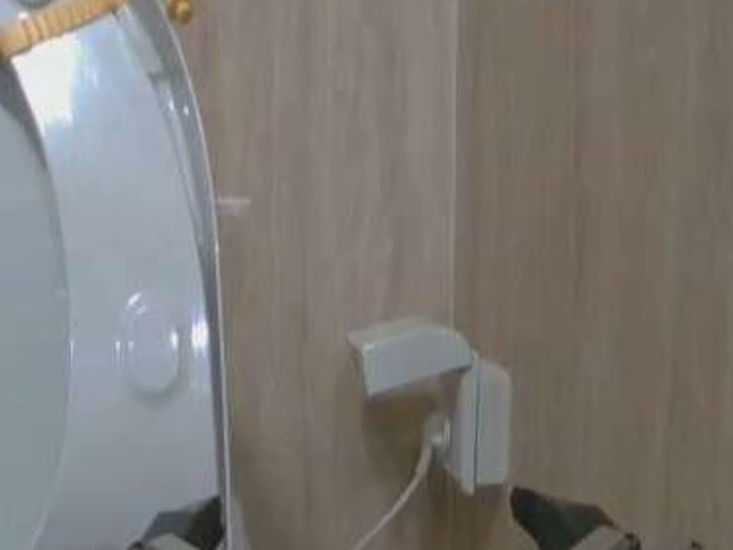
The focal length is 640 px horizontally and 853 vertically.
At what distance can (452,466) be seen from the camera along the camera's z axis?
26.18 inches

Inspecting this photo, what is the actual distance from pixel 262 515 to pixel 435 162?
364 millimetres

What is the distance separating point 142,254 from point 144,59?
10.5 centimetres

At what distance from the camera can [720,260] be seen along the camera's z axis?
0.40 m

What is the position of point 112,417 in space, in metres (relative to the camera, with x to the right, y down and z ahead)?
(-0.139, 0.058, 0.344)

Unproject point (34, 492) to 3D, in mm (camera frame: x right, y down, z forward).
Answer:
(-209, 102, 393)

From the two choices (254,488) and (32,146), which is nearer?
(32,146)

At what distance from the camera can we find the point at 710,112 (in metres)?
0.41

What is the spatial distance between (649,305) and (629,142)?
0.314 feet

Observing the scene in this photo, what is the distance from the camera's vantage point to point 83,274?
0.37 m

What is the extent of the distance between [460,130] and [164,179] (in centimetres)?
45.6

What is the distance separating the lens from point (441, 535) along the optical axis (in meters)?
0.72

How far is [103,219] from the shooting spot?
0.38m

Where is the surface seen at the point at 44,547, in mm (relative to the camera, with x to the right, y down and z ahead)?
(-169, 107, 326)

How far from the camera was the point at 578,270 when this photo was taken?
0.55 m

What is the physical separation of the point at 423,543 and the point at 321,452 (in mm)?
142

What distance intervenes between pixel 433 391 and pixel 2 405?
448 millimetres

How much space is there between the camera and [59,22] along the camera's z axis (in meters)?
0.41

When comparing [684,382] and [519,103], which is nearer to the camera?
[684,382]

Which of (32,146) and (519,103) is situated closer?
(32,146)

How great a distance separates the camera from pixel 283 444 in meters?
0.71
